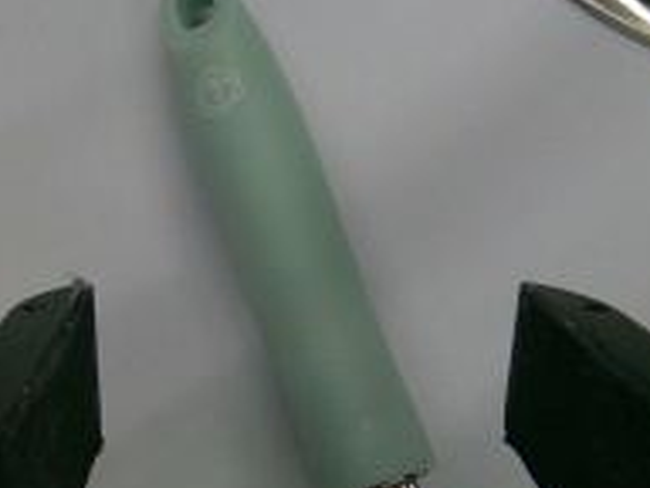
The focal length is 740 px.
Is pixel (x=492, y=221) less than 5 in from the camera? Write 1 for yes and 0 for no.
0
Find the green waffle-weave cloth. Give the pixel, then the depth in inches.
This image doesn't seem to have a green waffle-weave cloth in it.
how far is it pixel (x=157, y=188) to pixel (x=421, y=181)
~2.4 in
The mint-green handle located at (x=289, y=249) is how far from the camera?
~5.7 in
